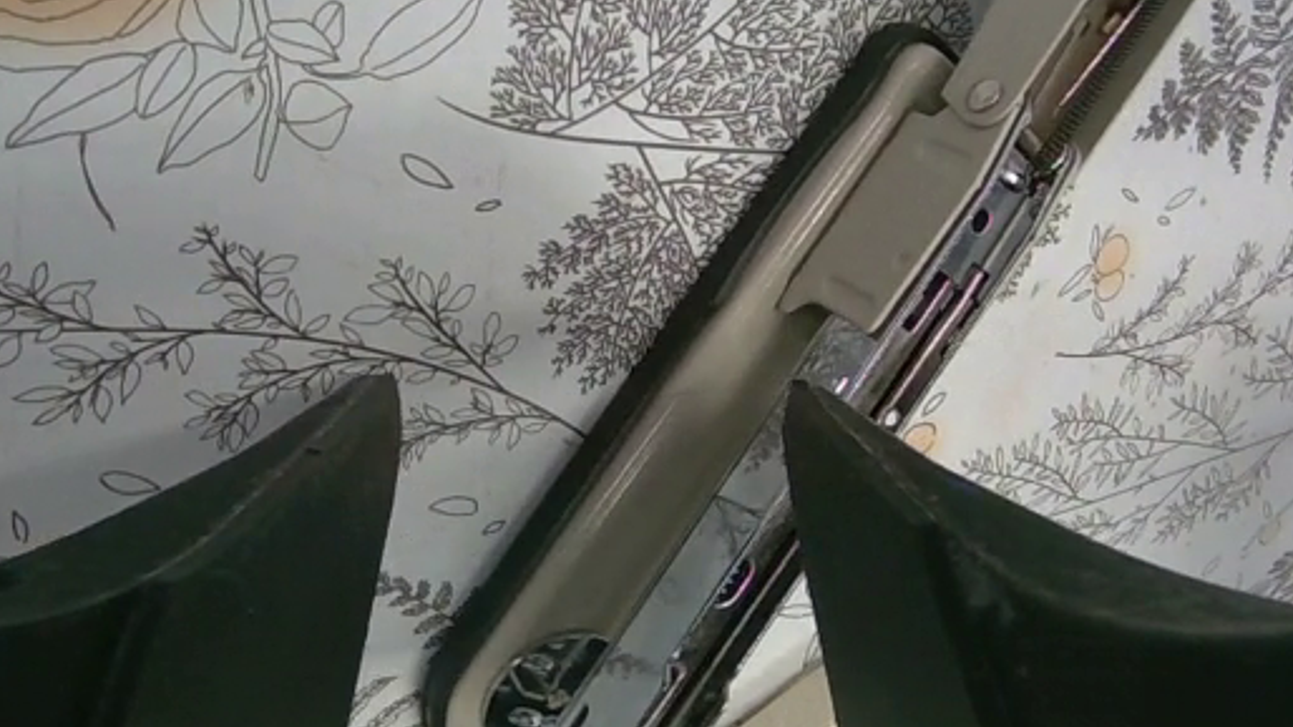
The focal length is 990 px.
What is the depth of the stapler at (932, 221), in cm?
16.5
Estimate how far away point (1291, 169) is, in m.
0.237
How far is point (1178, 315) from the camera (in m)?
0.239
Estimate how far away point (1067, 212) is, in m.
0.208
